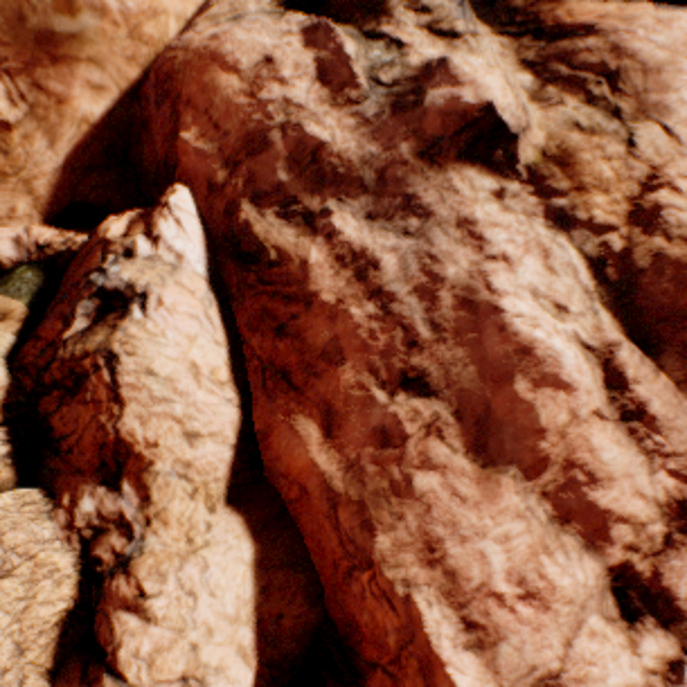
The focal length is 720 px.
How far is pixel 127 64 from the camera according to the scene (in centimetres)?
760

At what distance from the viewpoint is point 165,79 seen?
7.09 meters

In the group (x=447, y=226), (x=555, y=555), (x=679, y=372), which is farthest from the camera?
(x=447, y=226)

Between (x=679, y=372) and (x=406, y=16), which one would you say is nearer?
(x=679, y=372)

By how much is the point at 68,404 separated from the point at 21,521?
1.02 m

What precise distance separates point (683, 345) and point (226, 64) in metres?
4.61

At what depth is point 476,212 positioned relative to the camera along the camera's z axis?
5856 millimetres

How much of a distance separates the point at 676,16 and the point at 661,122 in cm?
117

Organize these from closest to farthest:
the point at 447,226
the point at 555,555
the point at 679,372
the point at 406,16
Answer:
the point at 555,555, the point at 679,372, the point at 447,226, the point at 406,16

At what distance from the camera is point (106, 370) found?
5.71m

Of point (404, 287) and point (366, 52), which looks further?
point (366, 52)

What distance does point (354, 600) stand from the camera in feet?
17.5

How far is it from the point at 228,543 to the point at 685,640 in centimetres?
340

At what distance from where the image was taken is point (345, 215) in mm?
6151

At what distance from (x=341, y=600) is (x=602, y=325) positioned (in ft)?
9.42

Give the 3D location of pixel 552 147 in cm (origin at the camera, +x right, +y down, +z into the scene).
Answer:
(168, -155, 604)

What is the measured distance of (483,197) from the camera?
5.96 metres

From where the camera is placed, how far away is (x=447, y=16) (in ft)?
22.6

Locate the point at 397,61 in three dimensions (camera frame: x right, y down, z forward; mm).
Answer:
(470, -2462, 6698)

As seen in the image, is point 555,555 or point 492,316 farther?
point 492,316

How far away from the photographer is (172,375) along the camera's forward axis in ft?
18.8

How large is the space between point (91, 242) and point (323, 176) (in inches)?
91.1

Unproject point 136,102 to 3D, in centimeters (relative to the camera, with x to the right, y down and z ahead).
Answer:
(-216, -245, 770)
